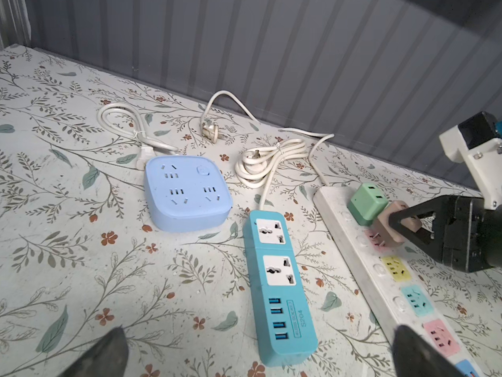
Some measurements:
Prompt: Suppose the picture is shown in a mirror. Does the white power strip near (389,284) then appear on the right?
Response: no

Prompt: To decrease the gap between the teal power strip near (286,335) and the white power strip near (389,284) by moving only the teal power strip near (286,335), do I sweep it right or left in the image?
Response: right

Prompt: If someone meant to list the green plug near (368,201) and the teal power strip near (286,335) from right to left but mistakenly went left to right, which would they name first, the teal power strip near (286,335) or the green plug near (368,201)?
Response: the teal power strip

